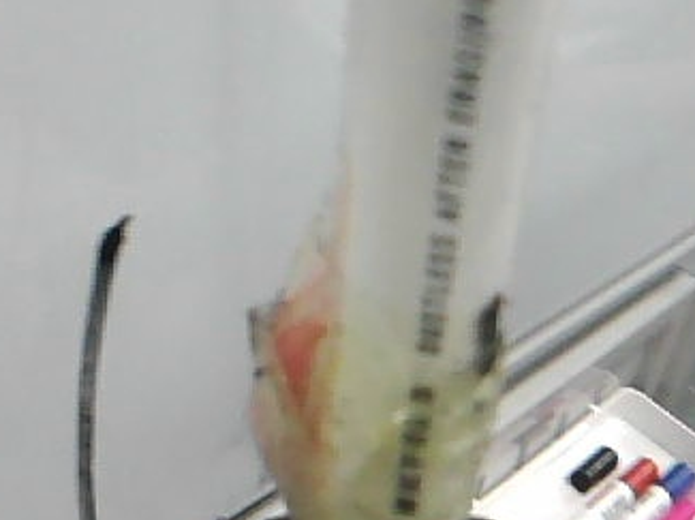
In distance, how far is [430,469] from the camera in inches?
3.43

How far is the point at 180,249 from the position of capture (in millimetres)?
254

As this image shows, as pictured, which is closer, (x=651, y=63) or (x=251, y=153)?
(x=251, y=153)

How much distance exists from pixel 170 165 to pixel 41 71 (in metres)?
0.044

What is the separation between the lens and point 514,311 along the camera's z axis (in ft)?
1.417

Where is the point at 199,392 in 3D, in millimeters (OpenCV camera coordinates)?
(-41, 37, 290)

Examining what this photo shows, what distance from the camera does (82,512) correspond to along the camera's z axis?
0.910ft

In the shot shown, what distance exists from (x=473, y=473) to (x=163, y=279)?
17.4 cm

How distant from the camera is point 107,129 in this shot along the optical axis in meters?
0.219

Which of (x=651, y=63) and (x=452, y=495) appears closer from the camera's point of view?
(x=452, y=495)

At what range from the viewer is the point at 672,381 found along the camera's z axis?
0.665 meters

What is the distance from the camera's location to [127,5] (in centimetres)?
20.8

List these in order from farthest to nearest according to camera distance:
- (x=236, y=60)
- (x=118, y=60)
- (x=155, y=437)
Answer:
1. (x=155, y=437)
2. (x=236, y=60)
3. (x=118, y=60)

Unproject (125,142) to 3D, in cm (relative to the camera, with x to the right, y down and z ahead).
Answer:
(-4.7, -2.5, 22.4)

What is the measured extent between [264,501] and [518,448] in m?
0.235

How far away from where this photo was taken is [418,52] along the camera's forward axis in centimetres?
7.0

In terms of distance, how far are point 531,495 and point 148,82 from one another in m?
0.415

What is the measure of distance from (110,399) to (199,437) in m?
0.046

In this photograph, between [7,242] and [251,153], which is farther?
[251,153]

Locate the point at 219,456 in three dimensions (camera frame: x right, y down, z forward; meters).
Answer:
(-0.038, 0.059, 0.314)

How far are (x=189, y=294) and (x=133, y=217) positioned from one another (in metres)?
0.035

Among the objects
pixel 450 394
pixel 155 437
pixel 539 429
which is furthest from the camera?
pixel 539 429

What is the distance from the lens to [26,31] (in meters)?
0.194
